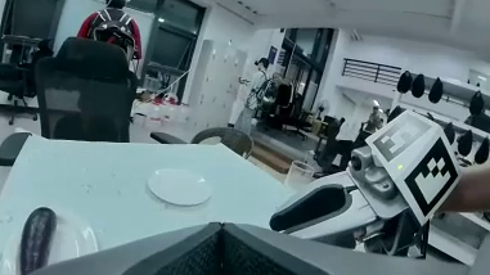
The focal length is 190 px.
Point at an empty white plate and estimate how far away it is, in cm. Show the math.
Pixel: (180, 186)
Edge pixels: (148, 187), (210, 187)
Apparent size = 210 − 148 = 62 px
Actual size ≈ 15.0 cm
Depth = focal length × actual size / apparent size = 190 × 15.0 / 62 = 46.0 cm
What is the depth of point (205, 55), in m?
3.565
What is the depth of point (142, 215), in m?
0.328
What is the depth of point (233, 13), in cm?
386.8
